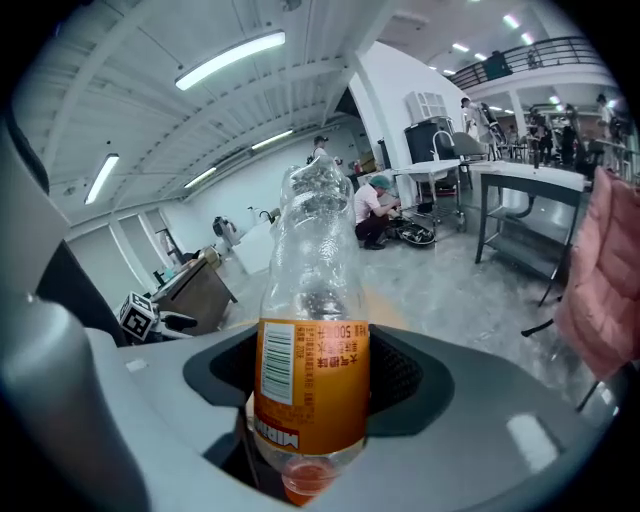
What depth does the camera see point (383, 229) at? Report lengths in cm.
163 cm
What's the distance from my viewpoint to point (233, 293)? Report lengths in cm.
215 cm
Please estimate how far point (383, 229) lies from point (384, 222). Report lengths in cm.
9 cm
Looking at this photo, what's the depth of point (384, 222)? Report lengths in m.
1.57 m
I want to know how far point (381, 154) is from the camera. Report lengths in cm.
249 cm
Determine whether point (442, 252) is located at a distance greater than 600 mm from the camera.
yes
